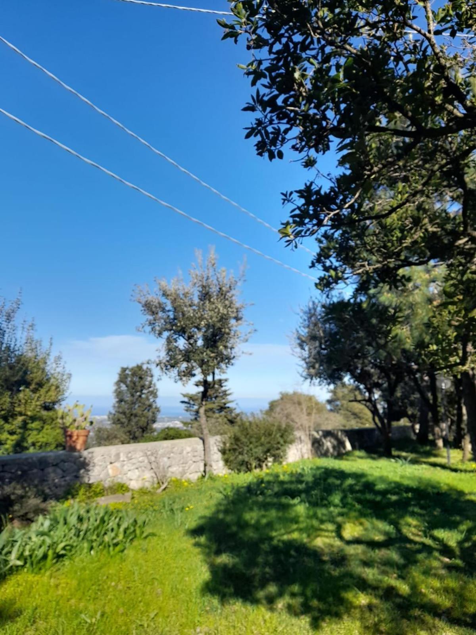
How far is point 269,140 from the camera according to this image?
9.93 feet

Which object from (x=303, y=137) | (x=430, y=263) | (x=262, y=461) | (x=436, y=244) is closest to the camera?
(x=303, y=137)

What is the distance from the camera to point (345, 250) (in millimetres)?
3939

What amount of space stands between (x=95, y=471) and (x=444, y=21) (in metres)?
9.96

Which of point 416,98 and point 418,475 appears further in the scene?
point 418,475

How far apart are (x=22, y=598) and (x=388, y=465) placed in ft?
32.0

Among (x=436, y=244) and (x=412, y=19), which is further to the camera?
(x=436, y=244)

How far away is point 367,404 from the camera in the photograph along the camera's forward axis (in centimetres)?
1698

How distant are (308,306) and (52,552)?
14.7 meters

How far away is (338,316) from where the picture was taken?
14.2ft

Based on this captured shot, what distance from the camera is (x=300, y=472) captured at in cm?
918

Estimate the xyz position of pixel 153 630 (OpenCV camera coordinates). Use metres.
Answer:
(-0.68, 2.51, 3.15)

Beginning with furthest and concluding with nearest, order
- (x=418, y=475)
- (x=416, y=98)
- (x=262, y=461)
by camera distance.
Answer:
1. (x=262, y=461)
2. (x=418, y=475)
3. (x=416, y=98)

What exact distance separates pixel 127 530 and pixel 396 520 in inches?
145

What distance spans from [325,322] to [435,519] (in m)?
3.20

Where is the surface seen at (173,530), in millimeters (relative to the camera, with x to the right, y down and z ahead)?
(-882, 2930, 5383)

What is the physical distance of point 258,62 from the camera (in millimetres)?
2695

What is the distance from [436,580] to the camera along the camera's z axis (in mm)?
3838

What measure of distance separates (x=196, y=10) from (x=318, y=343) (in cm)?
1273

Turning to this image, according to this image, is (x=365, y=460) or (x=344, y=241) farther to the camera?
(x=365, y=460)

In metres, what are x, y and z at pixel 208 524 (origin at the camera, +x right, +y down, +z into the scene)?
(-0.41, 2.91, 5.48)

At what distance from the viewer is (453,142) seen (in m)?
4.04

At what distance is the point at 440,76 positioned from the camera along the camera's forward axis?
2.72m
